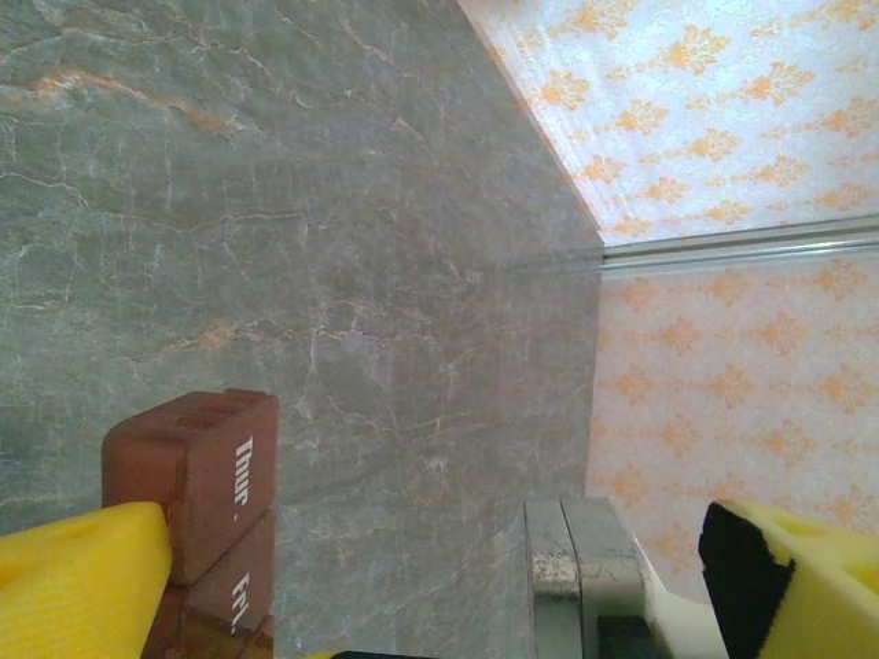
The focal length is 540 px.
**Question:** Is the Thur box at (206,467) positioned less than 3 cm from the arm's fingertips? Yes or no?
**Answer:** no

